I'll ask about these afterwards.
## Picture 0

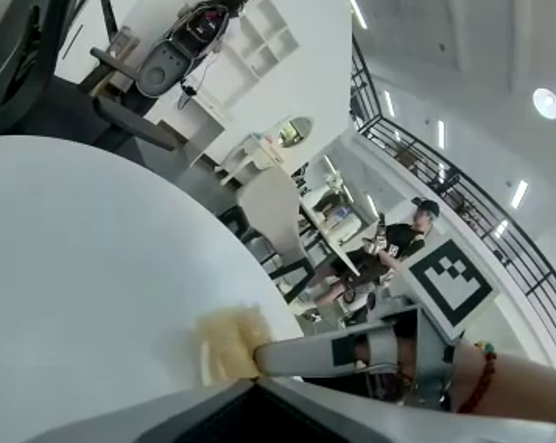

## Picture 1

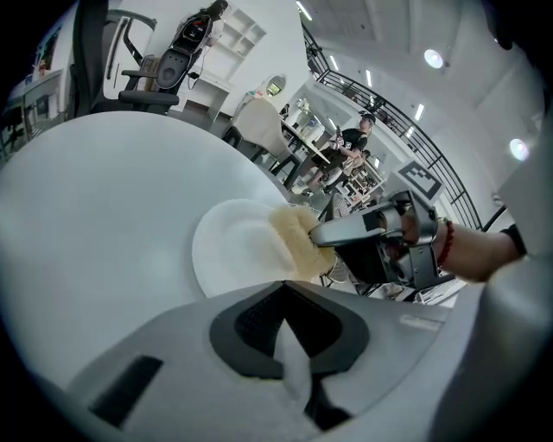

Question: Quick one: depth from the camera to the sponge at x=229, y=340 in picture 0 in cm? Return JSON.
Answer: {"value_cm": 16.6}

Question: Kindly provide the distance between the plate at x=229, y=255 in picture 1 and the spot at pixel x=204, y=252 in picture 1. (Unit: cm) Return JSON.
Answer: {"value_cm": 2.6}

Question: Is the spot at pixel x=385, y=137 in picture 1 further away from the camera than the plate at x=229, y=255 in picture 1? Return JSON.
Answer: {"value": true}

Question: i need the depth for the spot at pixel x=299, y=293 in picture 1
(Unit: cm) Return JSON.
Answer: {"value_cm": 8.3}

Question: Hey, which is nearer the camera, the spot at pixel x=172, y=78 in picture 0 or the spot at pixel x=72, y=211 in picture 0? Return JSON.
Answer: {"value": "spot at pixel x=72, y=211 in picture 0"}

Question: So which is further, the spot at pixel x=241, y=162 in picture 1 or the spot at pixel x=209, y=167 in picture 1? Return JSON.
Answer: {"value": "spot at pixel x=241, y=162 in picture 1"}

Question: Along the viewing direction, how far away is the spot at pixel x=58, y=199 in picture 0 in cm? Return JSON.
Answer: {"value_cm": 15.5}

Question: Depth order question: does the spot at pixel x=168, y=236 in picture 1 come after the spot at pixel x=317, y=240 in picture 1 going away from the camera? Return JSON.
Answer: {"value": false}

